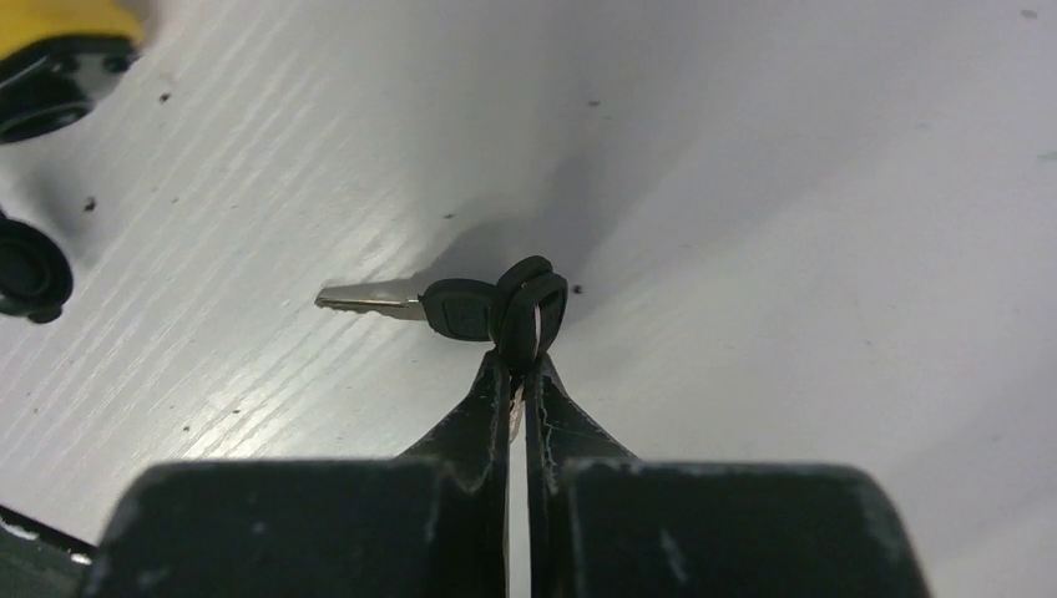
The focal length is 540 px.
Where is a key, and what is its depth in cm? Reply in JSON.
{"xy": [453, 305], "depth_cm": 14.4}
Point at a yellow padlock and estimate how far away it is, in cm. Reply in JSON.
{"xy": [71, 40], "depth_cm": 9.7}
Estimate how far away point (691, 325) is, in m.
0.163
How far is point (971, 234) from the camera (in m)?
0.156
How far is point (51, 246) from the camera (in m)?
0.128
